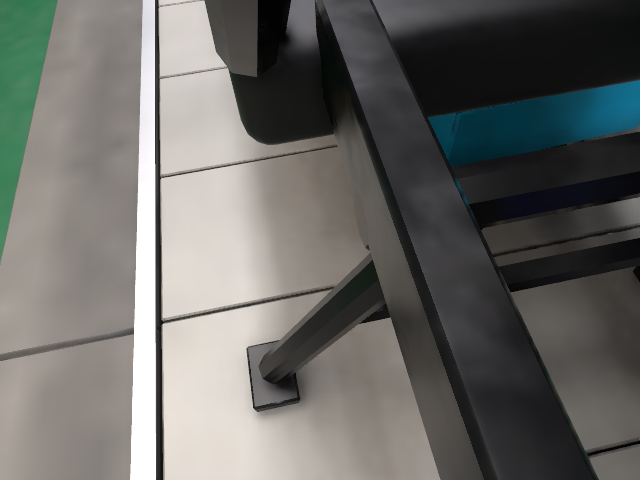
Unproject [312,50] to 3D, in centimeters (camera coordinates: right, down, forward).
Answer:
(-0.3, -7.4, 17.9)

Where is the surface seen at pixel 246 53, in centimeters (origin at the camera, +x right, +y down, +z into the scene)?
(-2.4, -6.0, 14.8)

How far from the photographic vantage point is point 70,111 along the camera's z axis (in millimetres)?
499

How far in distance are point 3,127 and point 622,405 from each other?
1.374 m

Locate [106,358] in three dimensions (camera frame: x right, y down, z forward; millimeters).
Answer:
(-160, 89, 342)

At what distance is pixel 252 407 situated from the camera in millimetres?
316

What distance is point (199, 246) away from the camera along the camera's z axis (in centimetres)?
39.2

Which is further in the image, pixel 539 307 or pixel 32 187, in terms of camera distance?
pixel 32 187

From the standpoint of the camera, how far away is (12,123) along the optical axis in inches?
45.88

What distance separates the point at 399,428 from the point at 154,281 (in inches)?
8.66

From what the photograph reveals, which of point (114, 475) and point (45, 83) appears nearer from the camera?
point (114, 475)

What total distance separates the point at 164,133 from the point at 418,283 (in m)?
0.426

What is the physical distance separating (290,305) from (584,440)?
21.8 cm

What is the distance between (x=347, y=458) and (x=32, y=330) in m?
0.260

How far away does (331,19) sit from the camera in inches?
6.17

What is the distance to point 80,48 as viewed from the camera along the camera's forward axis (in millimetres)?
563

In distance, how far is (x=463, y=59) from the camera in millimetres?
194

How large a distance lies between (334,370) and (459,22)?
0.236m

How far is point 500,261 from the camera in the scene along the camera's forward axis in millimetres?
371

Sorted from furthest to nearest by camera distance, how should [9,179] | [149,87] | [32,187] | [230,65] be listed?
1. [9,179]
2. [149,87]
3. [32,187]
4. [230,65]

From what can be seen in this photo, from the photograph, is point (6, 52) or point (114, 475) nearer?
point (114, 475)

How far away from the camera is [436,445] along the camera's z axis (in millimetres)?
114

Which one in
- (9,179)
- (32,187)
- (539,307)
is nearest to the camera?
(539,307)
